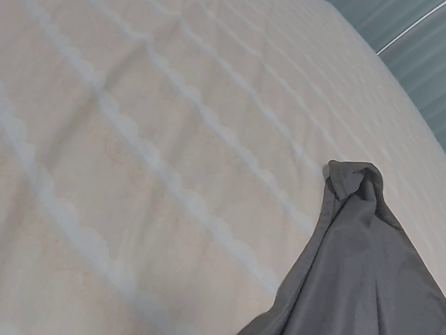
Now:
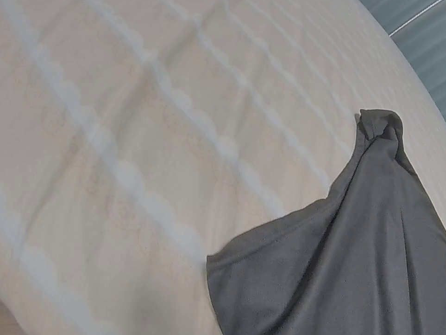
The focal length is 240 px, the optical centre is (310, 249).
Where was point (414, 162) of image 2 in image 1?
[400, 211]
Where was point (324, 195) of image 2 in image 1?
[267, 306]
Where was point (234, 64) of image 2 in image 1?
[144, 134]
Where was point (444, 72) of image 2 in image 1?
[435, 89]
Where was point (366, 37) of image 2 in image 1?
[348, 58]
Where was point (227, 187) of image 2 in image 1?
out of view
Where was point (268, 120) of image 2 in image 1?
[186, 213]
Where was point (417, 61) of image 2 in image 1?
[408, 79]
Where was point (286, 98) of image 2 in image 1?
[218, 169]
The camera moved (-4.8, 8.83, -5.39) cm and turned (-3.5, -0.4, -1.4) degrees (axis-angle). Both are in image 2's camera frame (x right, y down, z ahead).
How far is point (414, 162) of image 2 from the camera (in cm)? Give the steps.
In image 1: (400, 211)
Lens distortion: too large to triangulate
Depth by eye: about 45.4 cm
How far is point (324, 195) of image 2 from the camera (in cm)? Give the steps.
In image 1: (267, 306)
Lens distortion: small
With the camera's turn undone = (267, 306) rotated by (3.5, 0.4, 1.4) degrees = (268, 290)
Shift in y = 290 - 195 = 95 px
Pixels from centre = 290 - 249 = 41 px
Depth = (focal length * move down - pixels from centre * move ahead) / shift = (240 * 8.83 - 41 * (-5.39)) / 95 = (2119.2 - (-220.99)) / 95 = 2340.19 / 95 = 24.6 cm
